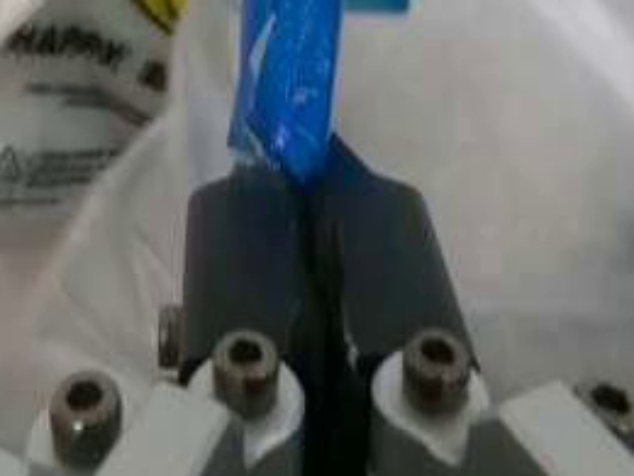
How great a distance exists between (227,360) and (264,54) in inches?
1.87

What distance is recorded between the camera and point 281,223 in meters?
0.113

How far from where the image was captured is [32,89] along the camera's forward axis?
459mm

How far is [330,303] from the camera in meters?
0.104

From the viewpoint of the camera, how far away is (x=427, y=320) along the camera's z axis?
0.328ft

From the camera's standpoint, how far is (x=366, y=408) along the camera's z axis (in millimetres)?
95

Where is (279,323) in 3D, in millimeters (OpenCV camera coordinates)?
(-5, 8, 97)

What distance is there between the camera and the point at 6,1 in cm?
38.9

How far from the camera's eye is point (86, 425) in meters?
0.085

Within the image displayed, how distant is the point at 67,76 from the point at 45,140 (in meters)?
0.033

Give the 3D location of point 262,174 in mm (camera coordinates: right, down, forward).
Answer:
(-8, -7, 121)

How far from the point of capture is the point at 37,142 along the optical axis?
1.550 ft

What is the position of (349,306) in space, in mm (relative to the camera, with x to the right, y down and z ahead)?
(4, 6, 100)

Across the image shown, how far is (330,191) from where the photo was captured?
0.388 ft
